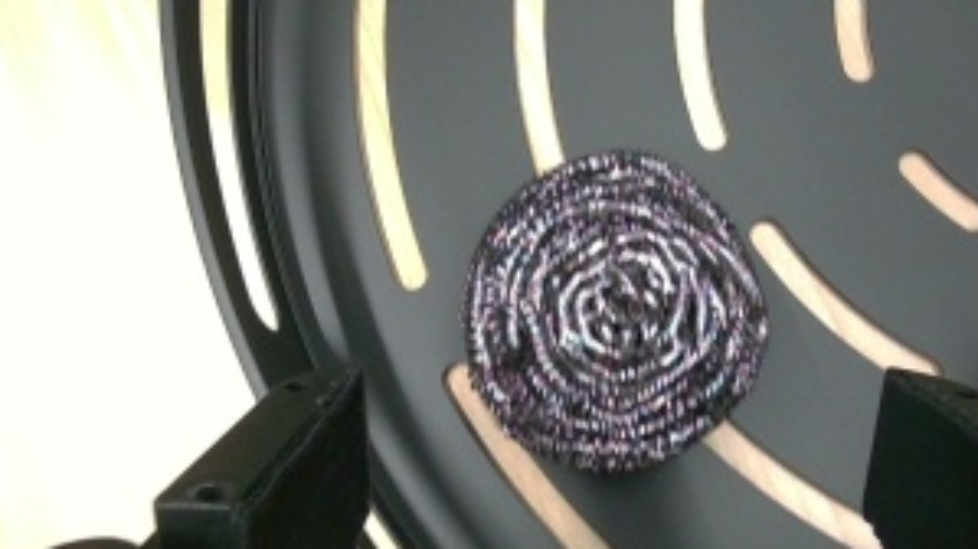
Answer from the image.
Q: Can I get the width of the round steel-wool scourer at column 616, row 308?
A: 5.7 centimetres
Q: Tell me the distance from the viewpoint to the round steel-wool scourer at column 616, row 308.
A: 13.3 centimetres
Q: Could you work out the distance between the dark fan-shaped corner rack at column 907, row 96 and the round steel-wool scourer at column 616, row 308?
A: 10.4 centimetres
